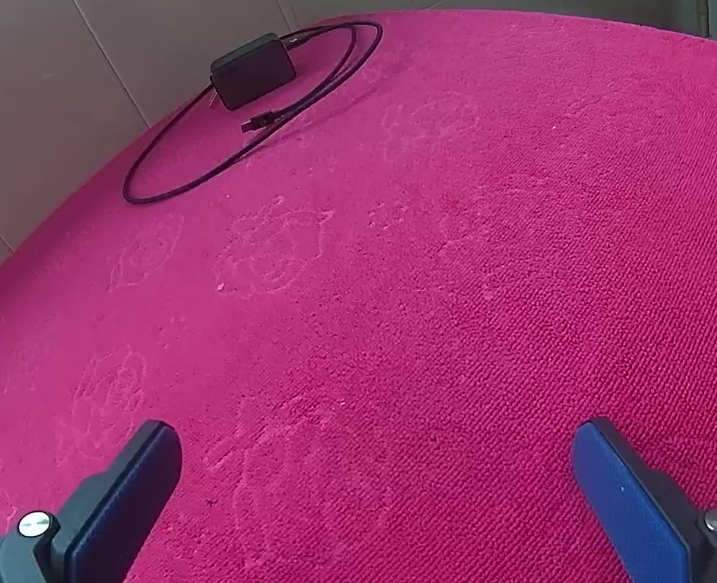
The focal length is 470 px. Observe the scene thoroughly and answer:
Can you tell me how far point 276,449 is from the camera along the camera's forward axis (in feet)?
0.49

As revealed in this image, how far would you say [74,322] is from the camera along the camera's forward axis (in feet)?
0.85

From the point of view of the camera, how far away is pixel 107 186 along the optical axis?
38.8 cm

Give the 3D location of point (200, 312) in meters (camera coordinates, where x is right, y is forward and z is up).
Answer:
(-0.075, 0.214, -0.010)

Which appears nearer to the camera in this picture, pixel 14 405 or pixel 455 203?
pixel 455 203

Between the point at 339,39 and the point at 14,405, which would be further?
the point at 339,39

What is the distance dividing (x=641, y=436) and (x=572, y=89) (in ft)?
0.63

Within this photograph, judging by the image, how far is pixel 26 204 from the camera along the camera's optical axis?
1.271 feet

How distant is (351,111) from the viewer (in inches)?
11.36

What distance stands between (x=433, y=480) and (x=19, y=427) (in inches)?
9.52

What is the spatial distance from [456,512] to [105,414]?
16.6 centimetres

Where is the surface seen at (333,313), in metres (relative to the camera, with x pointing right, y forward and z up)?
(-0.010, 0.181, -0.009)

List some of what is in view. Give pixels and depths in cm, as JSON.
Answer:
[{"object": "desk", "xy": [535, 304], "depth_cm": 15.0}, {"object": "charger", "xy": [254, 70], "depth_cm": 35.8}]

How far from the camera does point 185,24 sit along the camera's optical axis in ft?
1.38

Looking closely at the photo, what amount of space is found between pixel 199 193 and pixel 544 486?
26.9 cm

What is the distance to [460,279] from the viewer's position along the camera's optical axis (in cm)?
16.8

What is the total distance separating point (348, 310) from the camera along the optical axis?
0.18 m
